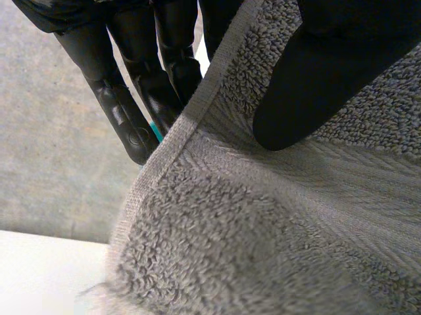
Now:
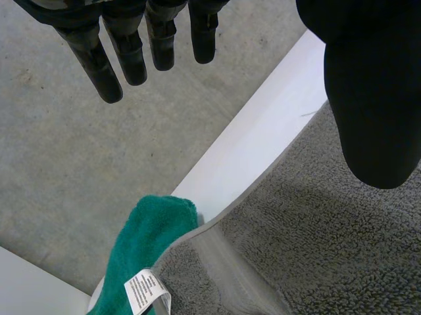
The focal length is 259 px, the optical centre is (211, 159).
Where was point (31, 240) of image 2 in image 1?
[52, 218]
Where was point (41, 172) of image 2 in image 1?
[28, 151]
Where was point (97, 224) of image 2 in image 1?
[108, 182]
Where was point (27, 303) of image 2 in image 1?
[77, 269]
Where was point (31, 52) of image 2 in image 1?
out of view
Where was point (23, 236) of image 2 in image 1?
[42, 217]
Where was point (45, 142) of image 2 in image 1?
[15, 117]
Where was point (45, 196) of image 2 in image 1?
[44, 173]
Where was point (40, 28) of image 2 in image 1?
out of view
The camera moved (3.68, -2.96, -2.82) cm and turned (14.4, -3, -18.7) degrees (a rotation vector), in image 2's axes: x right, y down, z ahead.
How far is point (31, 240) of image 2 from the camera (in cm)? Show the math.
In image 1: (52, 218)
Lens distortion: small
Without the rotation = (52, 218) rotated by (-14.4, 3, 18.7) degrees = (39, 231)
Shift in y = 231 − 240 = -9 px, too small to triangulate
Estimated depth ≈ 57.9 cm
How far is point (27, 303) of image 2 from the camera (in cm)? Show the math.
In image 1: (77, 269)
Lens distortion: small
Without the rotation = (77, 269) rotated by (-14.4, 3, 18.7) degrees = (36, 295)
Shift in x = 36 − 27 = 9 px, too small to triangulate
Estimated depth ≈ 47.6 cm
